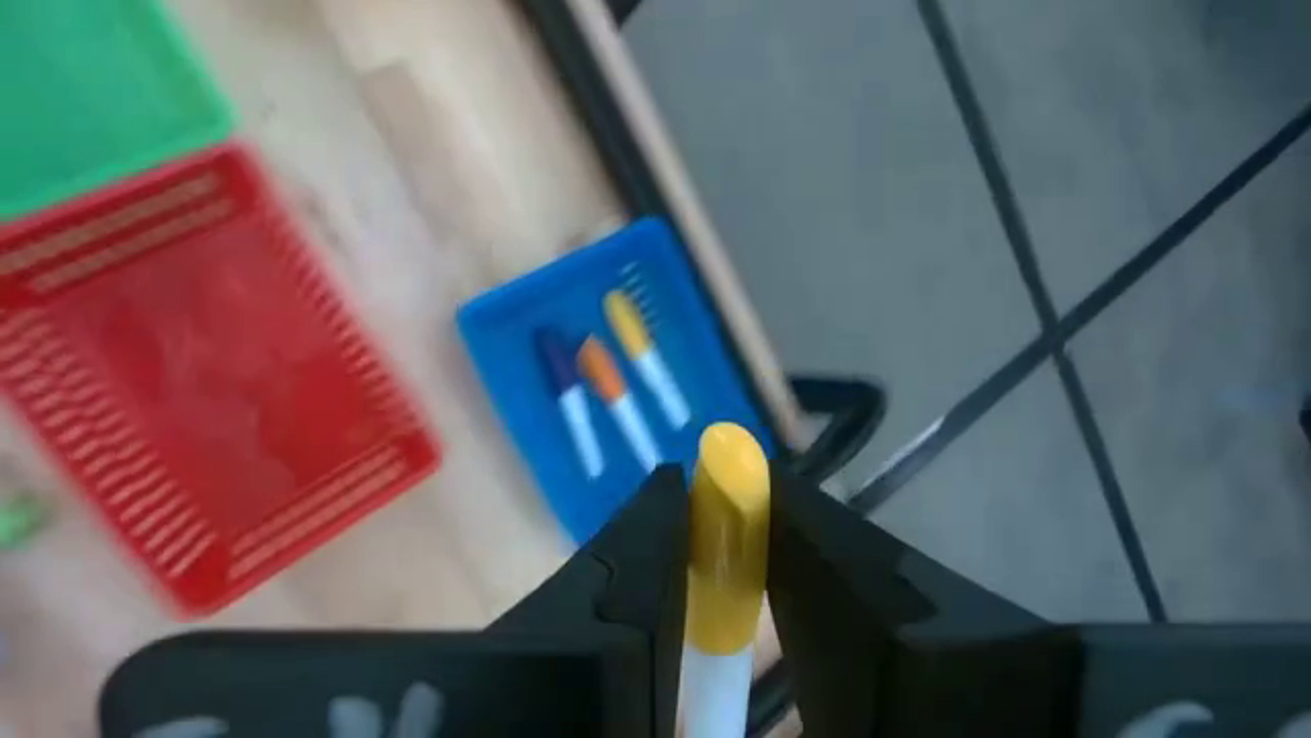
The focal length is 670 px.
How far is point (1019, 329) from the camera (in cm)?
177.1
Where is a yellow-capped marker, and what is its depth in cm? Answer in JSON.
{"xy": [621, 310], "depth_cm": 36.5}
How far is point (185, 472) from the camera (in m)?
0.285
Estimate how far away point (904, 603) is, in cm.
6.2
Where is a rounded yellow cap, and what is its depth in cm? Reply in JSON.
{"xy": [730, 480], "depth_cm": 9.3}
